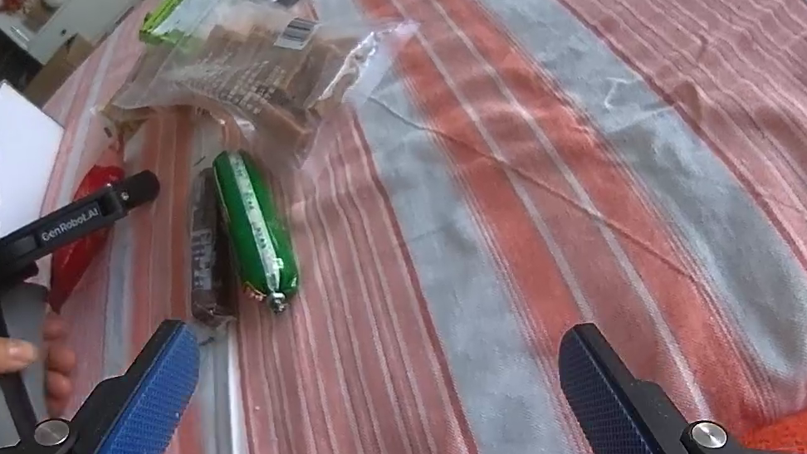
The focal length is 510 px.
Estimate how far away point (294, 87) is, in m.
0.241
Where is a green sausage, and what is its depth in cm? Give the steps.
Pixel: (257, 235)
Edge pixels: (229, 238), (283, 222)
Apparent size = √((283 - 229)² + (238 - 222)²) = 56 px
Actual size ≈ 2.4 cm
Distance from the camera = focal length · actual size / apparent size = 510 · 2.4 / 56 = 21.9 cm
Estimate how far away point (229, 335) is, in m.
0.210
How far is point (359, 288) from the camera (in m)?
0.188
